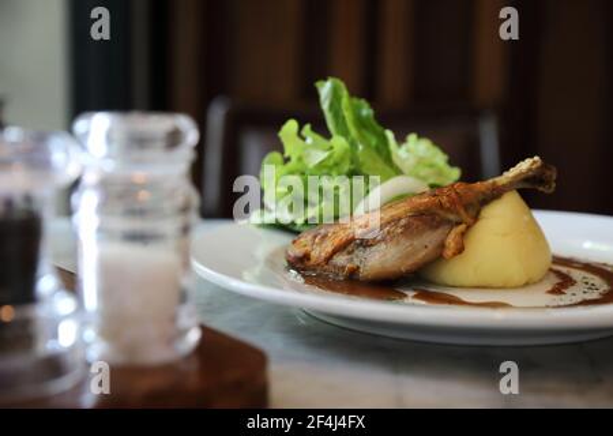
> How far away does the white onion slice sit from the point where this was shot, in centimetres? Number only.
95.4
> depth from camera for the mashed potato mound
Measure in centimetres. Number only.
86.8
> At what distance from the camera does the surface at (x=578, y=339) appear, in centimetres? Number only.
79.0
